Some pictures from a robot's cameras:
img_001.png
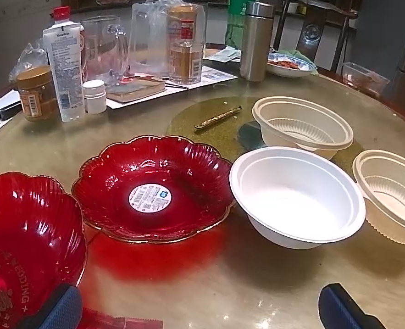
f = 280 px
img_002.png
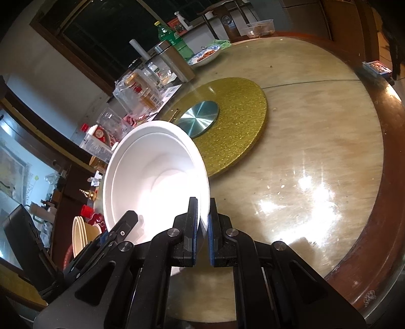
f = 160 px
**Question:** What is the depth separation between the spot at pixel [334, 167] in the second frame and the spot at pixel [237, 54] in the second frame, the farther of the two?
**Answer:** Depth difference is 12.7 inches.

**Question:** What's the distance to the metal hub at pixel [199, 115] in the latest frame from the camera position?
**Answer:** The depth is 13.9 inches.

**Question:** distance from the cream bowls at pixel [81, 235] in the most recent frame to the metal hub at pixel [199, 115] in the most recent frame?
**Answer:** Estimated: 14.2 inches.

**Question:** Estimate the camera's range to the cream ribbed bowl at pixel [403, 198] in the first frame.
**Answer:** Maybe 12.1 inches.

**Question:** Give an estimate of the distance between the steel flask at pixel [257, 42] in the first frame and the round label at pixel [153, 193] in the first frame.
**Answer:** My estimate is 17.8 inches.

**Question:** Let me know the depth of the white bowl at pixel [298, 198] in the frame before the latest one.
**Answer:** The camera is 11.2 inches from the white bowl at pixel [298, 198] in the frame before the latest one.

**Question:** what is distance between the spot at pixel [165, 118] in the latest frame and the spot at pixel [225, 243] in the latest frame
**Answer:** About 17.3 inches, straight-line.

